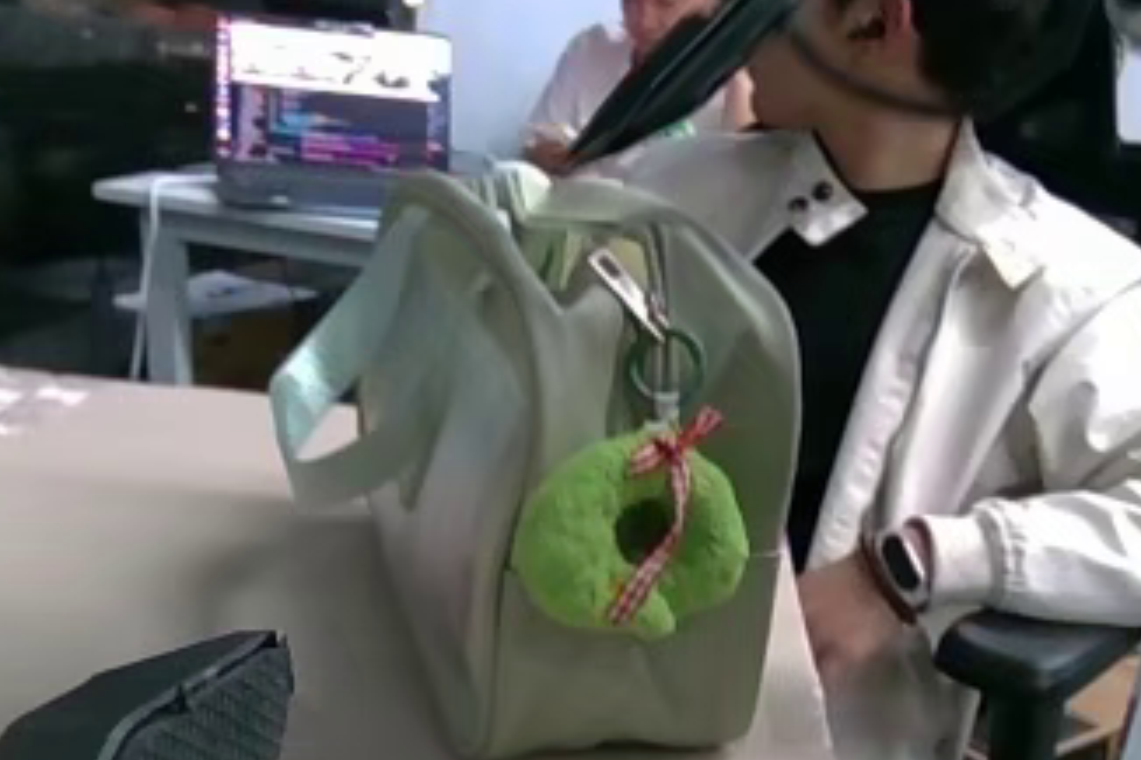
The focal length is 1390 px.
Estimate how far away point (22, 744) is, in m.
0.08
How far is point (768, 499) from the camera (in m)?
0.39
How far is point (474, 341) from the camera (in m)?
0.37
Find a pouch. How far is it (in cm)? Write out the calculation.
Pixel: (467, 485)
Edge pixels: (535, 173), (535, 751)
Apparent size = 751 - 173 = 578 px
Physical size: about 16.9 cm
Depth = focal length * physical size / apparent size = 1390 * 16.9 / 578 = 40.6 cm
